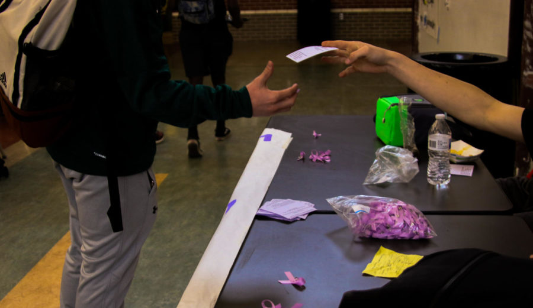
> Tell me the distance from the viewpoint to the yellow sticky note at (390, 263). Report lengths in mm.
1643 millimetres
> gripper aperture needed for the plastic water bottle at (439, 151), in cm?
6.0 centimetres
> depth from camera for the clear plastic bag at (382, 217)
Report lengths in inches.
68.6 inches
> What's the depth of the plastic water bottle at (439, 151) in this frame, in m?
2.000 metres
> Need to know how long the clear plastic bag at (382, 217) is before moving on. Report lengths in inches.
10.5 inches
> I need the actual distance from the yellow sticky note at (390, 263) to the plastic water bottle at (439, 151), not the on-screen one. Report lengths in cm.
48.1 centimetres
